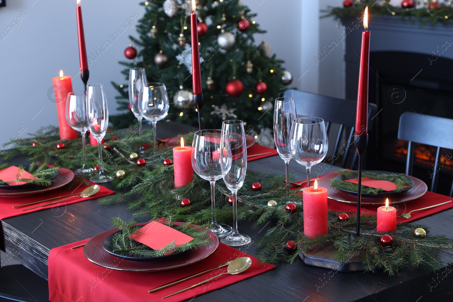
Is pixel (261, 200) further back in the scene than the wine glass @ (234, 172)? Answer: yep
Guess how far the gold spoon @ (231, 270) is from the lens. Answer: 127.6 cm
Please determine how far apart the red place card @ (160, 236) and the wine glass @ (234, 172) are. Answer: 18.3 cm
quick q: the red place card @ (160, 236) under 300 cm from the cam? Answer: yep
